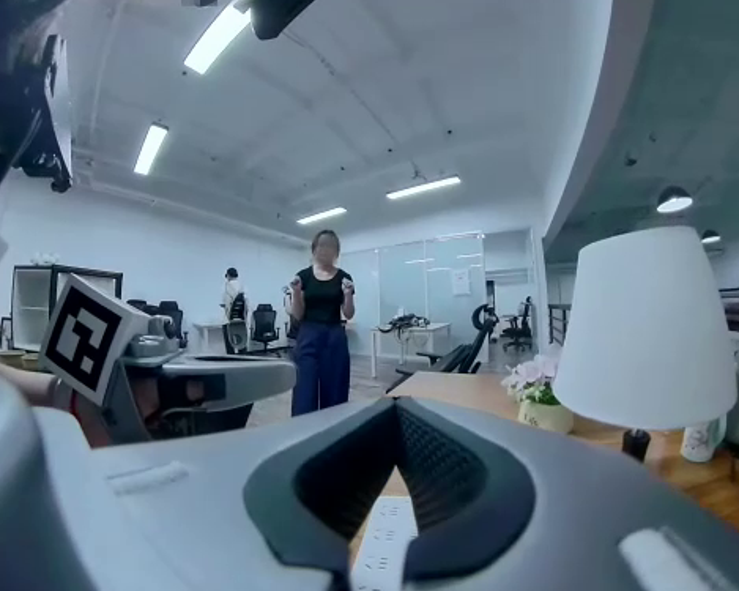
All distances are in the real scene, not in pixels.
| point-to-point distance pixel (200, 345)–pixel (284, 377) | 5.22m. |
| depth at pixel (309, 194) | 5.10m. |
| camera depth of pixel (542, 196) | 3.06m. |
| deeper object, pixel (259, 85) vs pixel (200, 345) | Pixel (200, 345). |
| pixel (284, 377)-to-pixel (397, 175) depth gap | 4.03m. |
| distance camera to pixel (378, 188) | 4.68m. |
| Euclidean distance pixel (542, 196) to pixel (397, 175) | 2.63m. |
